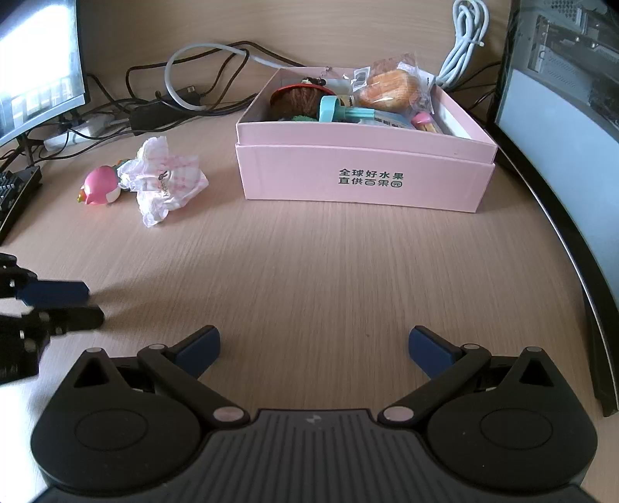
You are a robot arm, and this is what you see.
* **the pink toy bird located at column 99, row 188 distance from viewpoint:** 21.4 centimetres.
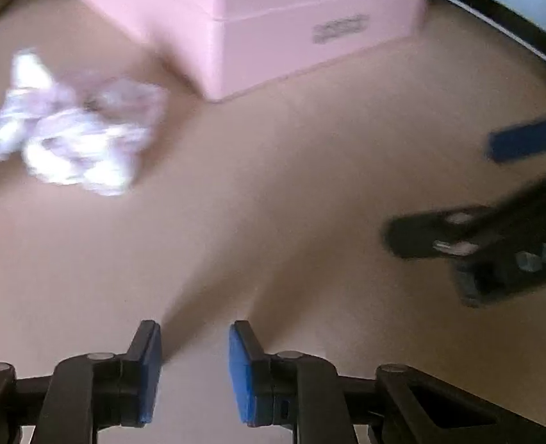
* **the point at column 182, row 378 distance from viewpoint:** 15.8 centimetres.
